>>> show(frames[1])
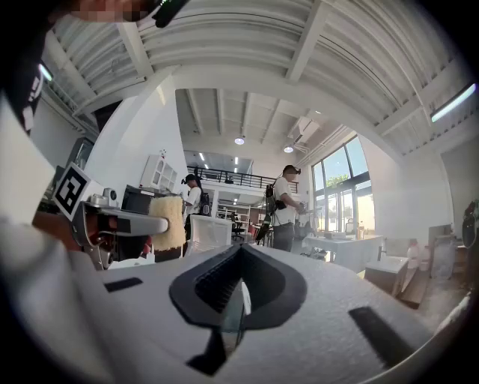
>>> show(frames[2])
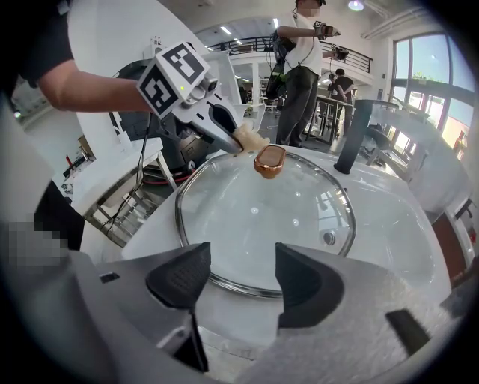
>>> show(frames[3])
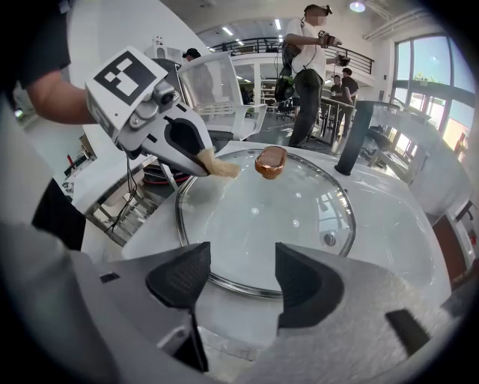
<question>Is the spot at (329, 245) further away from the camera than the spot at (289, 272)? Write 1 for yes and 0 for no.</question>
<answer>1</answer>
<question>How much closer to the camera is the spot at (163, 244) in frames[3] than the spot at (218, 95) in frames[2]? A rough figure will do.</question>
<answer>4 cm</answer>
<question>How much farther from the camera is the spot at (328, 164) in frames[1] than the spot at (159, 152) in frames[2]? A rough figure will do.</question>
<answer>428 cm</answer>
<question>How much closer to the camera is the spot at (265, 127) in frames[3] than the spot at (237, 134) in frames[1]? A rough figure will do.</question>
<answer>374 cm</answer>
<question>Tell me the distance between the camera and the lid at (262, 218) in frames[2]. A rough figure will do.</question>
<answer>about 17 cm</answer>
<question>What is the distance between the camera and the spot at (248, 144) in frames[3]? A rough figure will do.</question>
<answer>about 35 cm</answer>
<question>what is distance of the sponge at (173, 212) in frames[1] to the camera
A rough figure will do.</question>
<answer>about 16 cm</answer>
